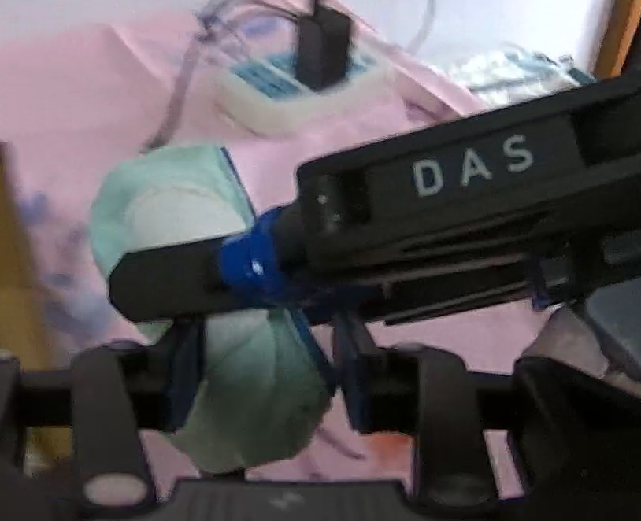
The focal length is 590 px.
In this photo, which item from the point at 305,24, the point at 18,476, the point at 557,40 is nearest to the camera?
the point at 18,476

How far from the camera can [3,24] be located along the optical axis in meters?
0.569

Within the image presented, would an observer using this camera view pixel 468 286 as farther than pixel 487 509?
Yes

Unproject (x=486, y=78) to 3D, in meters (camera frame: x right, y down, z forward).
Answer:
(0.266, -0.282, 0.873)

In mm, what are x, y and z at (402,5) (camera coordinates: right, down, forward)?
(141, -423, 912)

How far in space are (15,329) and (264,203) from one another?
0.665 ft

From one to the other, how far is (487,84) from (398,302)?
76.8cm

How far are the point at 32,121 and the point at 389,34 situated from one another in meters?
0.645

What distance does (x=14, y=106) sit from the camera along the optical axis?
19.70 inches

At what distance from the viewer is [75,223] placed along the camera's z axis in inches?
15.72

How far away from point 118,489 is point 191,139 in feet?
1.484

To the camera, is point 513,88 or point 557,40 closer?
point 513,88

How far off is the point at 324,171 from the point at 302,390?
71 millimetres

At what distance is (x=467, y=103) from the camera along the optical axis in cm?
57.5

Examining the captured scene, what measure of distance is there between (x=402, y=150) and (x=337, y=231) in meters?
0.016

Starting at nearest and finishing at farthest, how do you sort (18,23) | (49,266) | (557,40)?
(49,266)
(18,23)
(557,40)

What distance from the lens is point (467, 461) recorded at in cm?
7.0

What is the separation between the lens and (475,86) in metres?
0.846

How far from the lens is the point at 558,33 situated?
124.1 centimetres

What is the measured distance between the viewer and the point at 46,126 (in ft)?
1.576

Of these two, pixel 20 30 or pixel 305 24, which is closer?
pixel 305 24

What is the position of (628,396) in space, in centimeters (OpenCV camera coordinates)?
(4.9, 2.3, 8.3)

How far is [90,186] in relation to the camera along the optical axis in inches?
16.95
